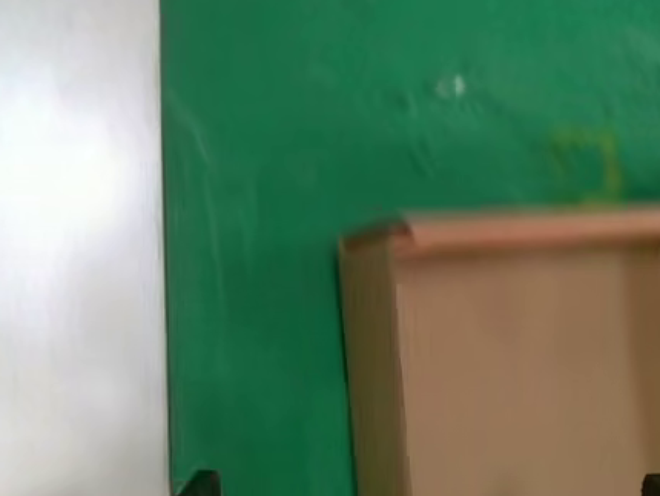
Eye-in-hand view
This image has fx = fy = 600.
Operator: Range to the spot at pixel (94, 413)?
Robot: 20.5 cm
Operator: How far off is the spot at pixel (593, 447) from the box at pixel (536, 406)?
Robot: 3.7 cm
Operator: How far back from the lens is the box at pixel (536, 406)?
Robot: 25.7 cm
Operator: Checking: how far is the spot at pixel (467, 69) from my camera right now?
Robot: 26.4 cm
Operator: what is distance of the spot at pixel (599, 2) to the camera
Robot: 29.4 cm
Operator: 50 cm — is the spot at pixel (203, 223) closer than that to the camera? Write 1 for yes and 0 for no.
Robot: 1
